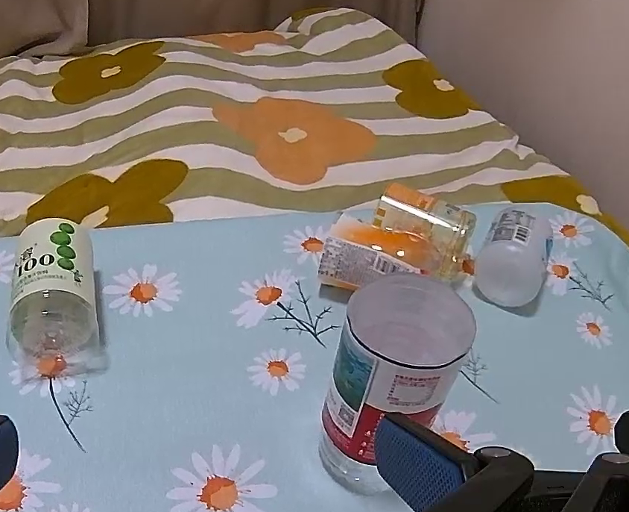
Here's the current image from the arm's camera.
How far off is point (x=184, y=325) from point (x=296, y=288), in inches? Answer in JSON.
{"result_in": 3.7}
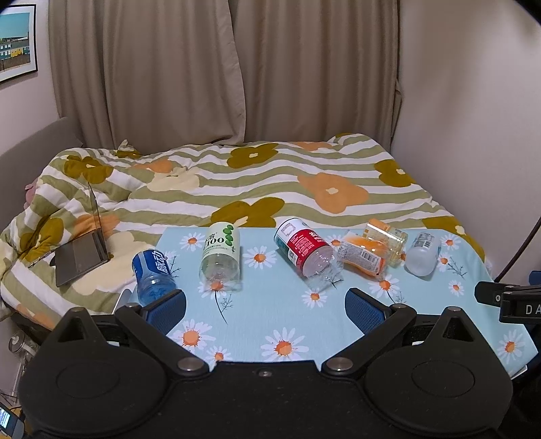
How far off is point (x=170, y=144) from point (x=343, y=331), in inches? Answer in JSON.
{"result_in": 59.0}
